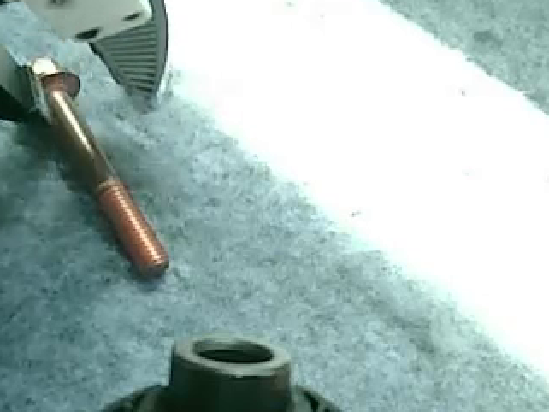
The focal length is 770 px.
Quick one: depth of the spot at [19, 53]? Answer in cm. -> about 25.4 cm
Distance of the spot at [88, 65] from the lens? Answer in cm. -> about 25.6 cm
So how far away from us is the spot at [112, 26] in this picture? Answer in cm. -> about 16.2 cm
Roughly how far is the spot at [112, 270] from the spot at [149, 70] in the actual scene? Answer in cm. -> about 5.7 cm
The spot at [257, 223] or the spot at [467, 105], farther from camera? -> the spot at [467, 105]
